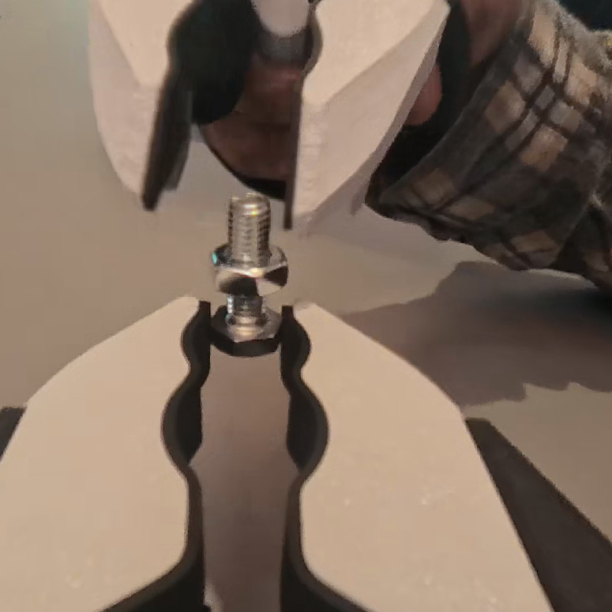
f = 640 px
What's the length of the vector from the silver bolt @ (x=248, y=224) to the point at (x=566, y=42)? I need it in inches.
8.7 in
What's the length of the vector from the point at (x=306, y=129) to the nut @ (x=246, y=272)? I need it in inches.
1.1 in
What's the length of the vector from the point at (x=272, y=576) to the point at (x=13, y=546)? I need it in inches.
6.8 in
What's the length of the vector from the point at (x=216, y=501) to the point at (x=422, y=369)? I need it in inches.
5.3 in
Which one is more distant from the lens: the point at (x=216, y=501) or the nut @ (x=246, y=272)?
the point at (x=216, y=501)
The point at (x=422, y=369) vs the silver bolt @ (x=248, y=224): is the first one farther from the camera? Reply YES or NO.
YES
